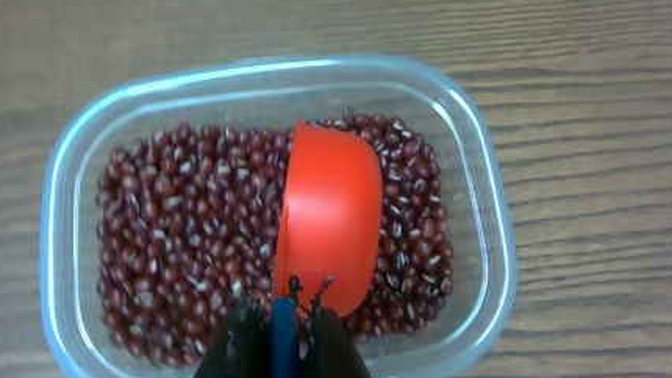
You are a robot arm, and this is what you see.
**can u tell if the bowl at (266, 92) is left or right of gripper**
Left

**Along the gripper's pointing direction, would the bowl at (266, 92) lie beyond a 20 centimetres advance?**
No

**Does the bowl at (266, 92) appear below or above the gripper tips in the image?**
Above

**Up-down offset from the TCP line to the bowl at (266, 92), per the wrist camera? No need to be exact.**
Up 1 centimetre

